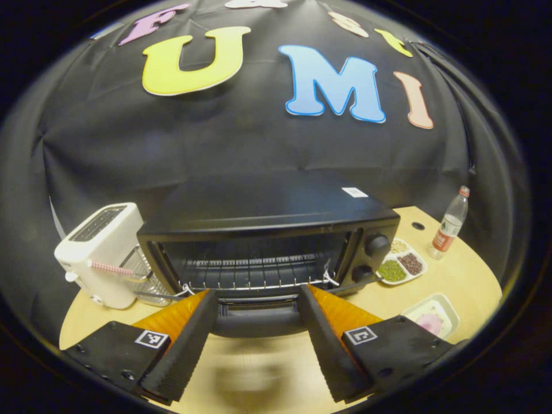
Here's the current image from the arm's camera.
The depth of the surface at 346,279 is 10.0 in.
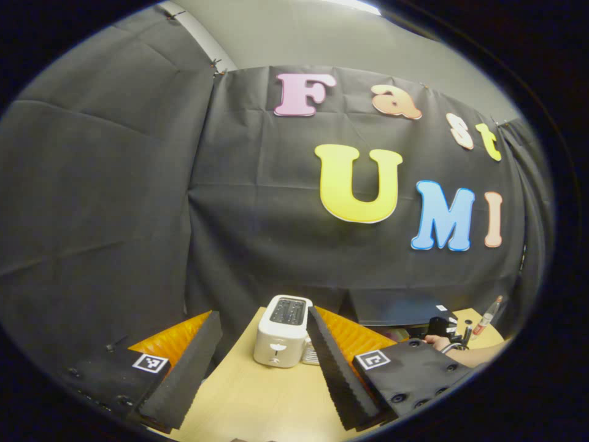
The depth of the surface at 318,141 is 29.1 in.
